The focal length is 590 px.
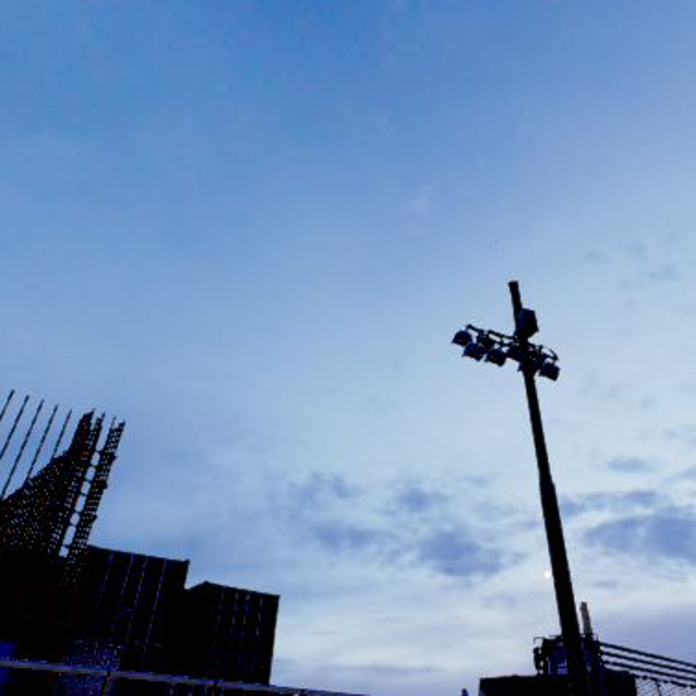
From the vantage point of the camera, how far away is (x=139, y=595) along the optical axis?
15.1 metres

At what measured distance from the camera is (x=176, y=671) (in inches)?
669

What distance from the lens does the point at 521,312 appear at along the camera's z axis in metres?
14.8

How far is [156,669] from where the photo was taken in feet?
47.8

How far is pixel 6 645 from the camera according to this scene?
631cm

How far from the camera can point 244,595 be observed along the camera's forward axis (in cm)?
1809

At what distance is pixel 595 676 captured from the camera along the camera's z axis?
13.9m
